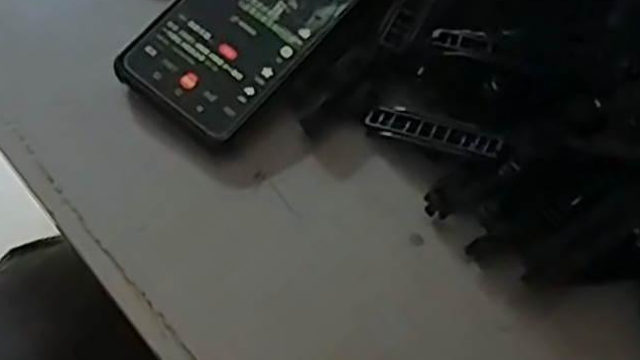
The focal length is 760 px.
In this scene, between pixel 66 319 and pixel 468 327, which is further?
pixel 66 319

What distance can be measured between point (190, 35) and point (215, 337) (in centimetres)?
16.5

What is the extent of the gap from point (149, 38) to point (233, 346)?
0.572 feet

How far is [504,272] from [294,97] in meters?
0.143

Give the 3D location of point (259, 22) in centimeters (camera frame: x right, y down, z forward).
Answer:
(-3.3, -8.5, 41.7)

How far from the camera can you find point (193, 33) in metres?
0.415

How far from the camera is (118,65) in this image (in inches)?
16.13

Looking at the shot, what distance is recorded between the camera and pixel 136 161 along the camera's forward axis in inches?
15.50

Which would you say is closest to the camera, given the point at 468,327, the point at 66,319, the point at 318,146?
the point at 468,327

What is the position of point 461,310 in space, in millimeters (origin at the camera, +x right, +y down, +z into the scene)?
(69, 64, 365)

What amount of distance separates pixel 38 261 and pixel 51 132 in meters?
0.135

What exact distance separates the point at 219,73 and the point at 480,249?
0.165 m

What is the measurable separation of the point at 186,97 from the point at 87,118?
55 mm

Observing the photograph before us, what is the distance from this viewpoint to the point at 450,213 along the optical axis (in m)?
0.382

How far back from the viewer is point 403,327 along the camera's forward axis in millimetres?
360

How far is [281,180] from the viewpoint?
1.302 feet

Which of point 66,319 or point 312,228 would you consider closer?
point 312,228

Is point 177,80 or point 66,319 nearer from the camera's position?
point 177,80

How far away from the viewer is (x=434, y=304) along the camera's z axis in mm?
366

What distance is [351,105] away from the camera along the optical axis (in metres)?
0.408

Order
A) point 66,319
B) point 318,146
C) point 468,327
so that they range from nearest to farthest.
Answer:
point 468,327
point 318,146
point 66,319

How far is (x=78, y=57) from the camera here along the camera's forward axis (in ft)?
1.387

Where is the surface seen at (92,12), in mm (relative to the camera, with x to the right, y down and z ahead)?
(-130, -95, 441)
